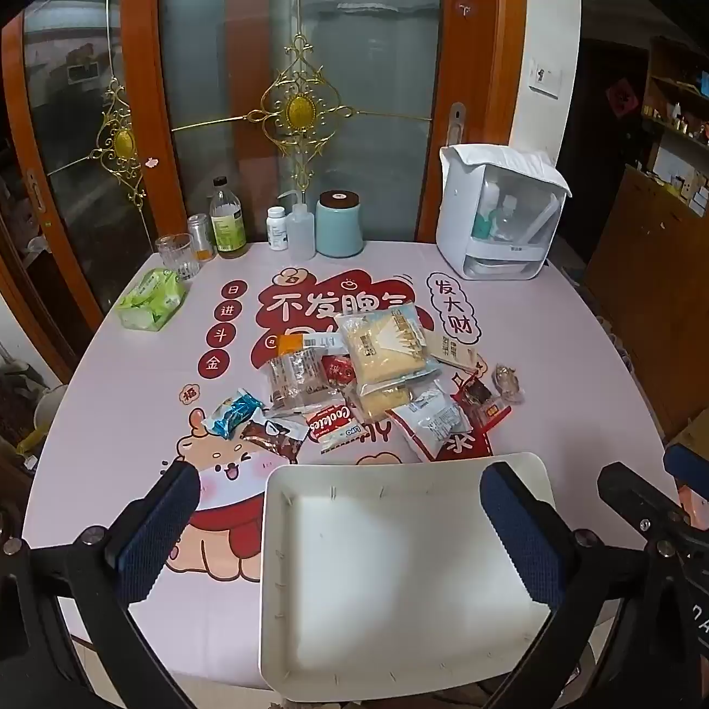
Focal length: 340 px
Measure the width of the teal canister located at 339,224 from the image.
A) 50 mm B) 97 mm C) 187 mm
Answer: B
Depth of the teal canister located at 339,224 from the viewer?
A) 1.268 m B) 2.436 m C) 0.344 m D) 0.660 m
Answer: D
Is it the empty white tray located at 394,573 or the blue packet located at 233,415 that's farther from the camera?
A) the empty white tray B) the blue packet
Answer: B
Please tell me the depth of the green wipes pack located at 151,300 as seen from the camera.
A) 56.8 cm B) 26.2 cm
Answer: A
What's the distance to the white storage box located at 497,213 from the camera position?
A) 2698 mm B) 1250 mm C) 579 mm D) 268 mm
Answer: C
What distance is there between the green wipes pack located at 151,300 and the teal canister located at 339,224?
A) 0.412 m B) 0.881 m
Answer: A
